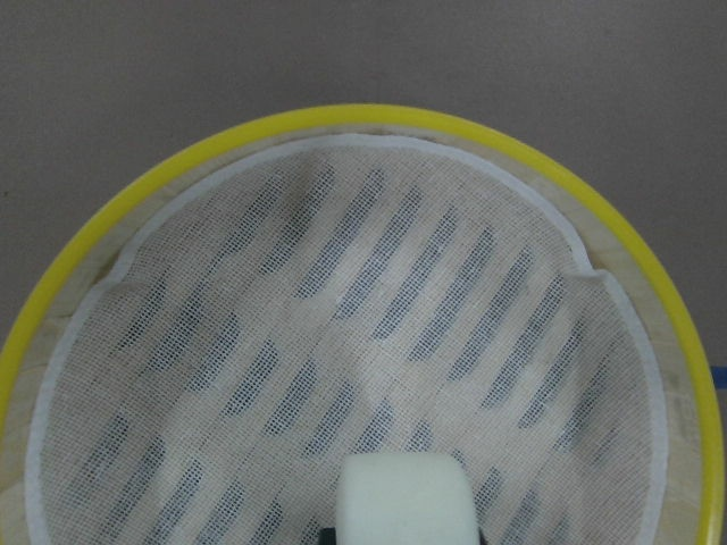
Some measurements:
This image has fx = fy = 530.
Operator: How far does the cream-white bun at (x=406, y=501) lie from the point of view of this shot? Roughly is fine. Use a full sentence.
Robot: The camera depth at the cream-white bun at (x=406, y=501) is 13 centimetres.
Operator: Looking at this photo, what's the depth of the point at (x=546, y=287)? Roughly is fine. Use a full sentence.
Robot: The picture puts the point at (x=546, y=287) at a depth of 20 centimetres.
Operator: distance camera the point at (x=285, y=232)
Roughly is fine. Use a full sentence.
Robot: The point at (x=285, y=232) has a depth from the camera of 19 centimetres.
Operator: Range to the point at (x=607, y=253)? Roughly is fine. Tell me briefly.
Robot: The point at (x=607, y=253) is at a depth of 17 centimetres.
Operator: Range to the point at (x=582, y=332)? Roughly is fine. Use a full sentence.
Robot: Judging by eye, the point at (x=582, y=332) is 19 centimetres from the camera.
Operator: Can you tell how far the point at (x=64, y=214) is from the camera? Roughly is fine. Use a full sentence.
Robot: The estimated depth of the point at (x=64, y=214) from the camera is 21 centimetres.
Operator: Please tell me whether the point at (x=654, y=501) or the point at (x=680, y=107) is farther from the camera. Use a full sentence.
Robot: Of the point at (x=654, y=501) and the point at (x=680, y=107), the more distant from the viewpoint is the point at (x=680, y=107).
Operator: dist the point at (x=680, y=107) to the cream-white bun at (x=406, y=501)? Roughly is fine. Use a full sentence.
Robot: The distance separating the point at (x=680, y=107) and the cream-white bun at (x=406, y=501) is roughly 21 centimetres.
